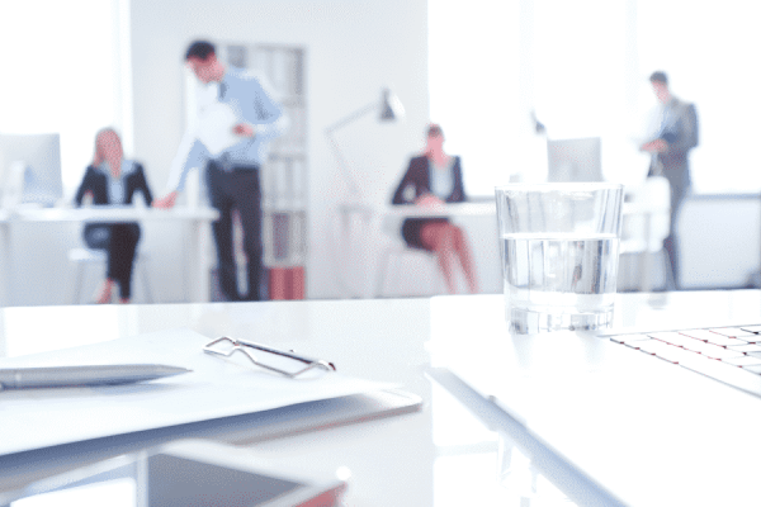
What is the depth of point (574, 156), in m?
4.707
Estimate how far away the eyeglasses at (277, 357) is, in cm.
43.6
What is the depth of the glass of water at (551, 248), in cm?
59.1
